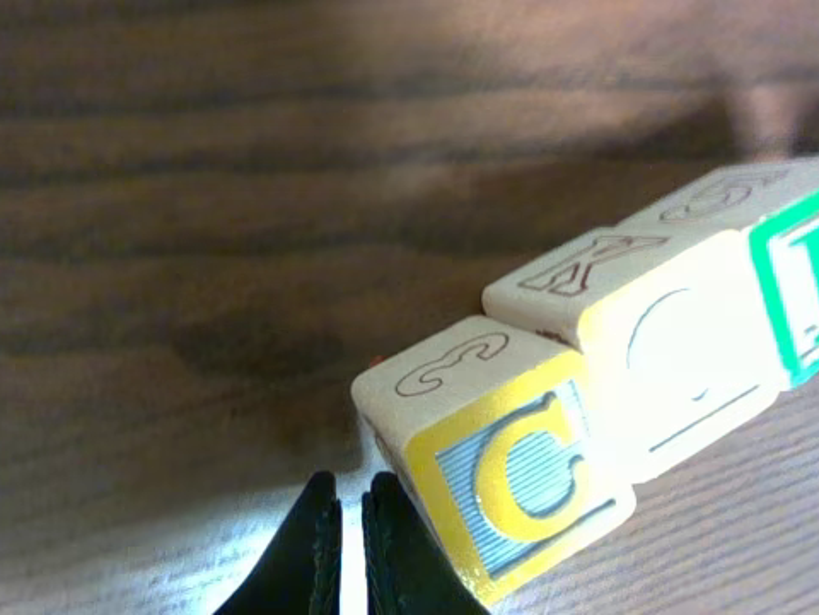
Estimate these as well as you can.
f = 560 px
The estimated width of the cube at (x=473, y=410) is 1.1 inches.
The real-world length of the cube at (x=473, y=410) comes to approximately 1.5 inches.
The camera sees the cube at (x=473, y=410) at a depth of 3.0 inches.
